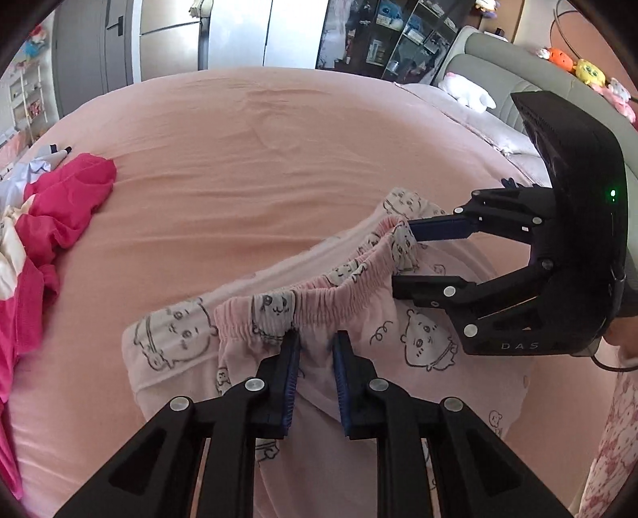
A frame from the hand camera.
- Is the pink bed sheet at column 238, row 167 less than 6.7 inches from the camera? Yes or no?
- No
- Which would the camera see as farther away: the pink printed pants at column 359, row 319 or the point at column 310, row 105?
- The point at column 310, row 105
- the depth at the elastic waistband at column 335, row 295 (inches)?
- Approx. 4.6 inches
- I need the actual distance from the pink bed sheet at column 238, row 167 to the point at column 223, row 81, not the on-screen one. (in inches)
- Approx. 20.5 inches
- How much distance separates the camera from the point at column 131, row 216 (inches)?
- Approx. 6.6 inches
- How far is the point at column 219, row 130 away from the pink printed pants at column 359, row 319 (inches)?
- Approx. 12.3 inches
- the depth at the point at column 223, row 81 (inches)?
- Approx. 20.4 inches
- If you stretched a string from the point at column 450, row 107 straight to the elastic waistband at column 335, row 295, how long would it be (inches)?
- Approx. 41.4 inches
